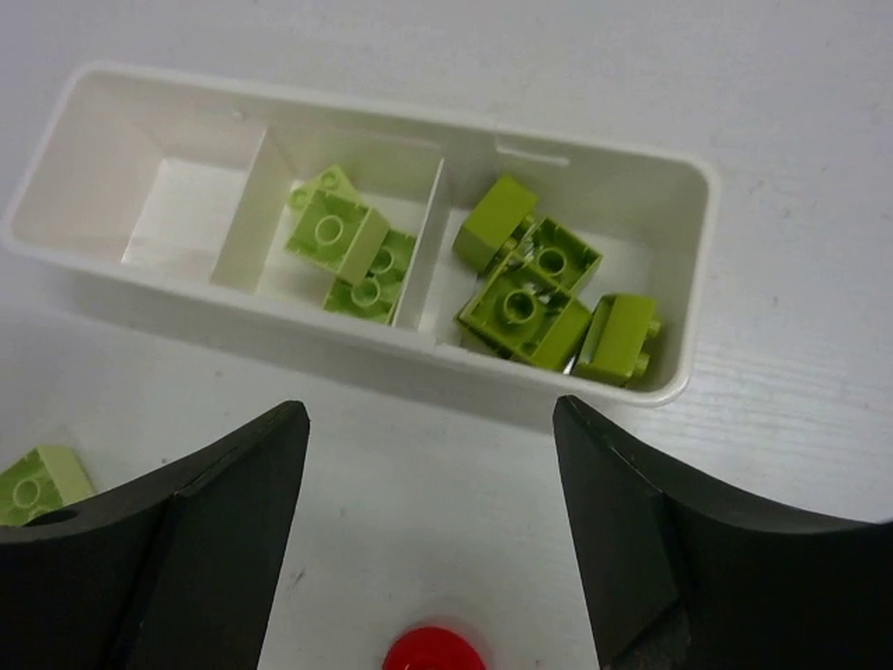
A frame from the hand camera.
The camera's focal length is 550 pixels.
If the photo were rotated 180 degrees, would the round red lego at pixel column 429, row 648 be to the left or right of the lime-green brick at pixel column 611, row 356?
=> Right.
Would moving the round red lego at pixel column 429, row 648 rightward in the camera view bring it horizontally closer to the lime-green brick at pixel column 611, row 356?
=> Yes.
